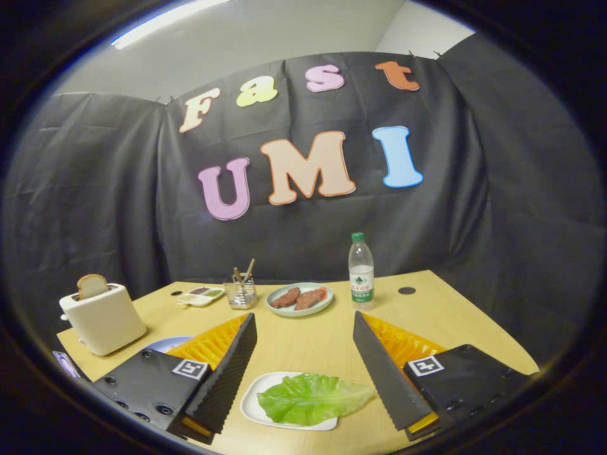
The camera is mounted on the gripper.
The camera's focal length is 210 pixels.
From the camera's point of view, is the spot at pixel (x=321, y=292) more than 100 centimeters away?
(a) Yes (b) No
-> b
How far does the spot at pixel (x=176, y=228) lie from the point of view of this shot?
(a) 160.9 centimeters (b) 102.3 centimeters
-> b
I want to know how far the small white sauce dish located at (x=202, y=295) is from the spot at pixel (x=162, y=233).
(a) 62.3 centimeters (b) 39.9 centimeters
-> a
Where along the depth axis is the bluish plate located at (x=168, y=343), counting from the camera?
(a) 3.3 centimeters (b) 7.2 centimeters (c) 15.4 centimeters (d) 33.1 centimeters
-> d
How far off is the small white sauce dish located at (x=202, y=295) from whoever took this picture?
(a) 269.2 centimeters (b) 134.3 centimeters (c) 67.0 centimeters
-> c
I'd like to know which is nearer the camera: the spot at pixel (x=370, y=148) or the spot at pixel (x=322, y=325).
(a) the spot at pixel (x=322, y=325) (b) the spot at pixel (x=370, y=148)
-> a
